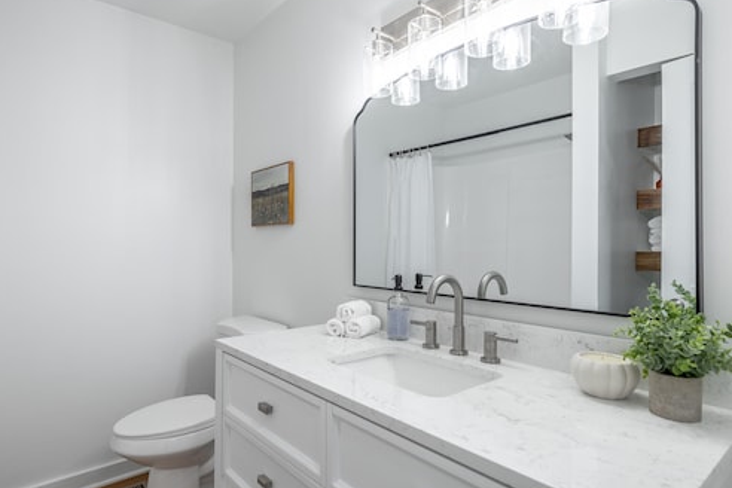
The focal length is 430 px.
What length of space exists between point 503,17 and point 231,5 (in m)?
1.57

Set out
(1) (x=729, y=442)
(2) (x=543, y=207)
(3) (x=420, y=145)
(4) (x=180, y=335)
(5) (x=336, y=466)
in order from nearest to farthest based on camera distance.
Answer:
(1) (x=729, y=442) → (5) (x=336, y=466) → (2) (x=543, y=207) → (3) (x=420, y=145) → (4) (x=180, y=335)

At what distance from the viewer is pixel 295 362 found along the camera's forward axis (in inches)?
47.6

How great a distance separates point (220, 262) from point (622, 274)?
214 cm

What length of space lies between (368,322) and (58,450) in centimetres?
174

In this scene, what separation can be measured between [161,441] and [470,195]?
154 cm

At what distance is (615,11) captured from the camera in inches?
43.3

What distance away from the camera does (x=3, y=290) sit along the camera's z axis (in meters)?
1.89

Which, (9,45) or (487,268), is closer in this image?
(487,268)

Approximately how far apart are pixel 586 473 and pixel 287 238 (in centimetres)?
177

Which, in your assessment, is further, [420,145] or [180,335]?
[180,335]

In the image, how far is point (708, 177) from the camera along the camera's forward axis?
99 cm

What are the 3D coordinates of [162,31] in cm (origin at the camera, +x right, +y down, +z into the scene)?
(-115, -119, 238)

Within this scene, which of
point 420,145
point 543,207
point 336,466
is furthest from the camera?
point 420,145

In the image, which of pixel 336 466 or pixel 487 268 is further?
pixel 487 268

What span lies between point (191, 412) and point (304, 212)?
1.06 m

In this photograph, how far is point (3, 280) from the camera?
1887 millimetres

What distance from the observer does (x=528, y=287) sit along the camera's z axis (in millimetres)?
1264

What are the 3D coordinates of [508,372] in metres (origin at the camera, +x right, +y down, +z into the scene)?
(0.37, 0.34, 1.15)

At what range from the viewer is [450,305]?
1.48 m

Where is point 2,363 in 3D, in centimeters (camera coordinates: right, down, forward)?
(-167, 55, 188)

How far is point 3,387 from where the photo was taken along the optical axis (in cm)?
188

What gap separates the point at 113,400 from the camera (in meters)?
2.19
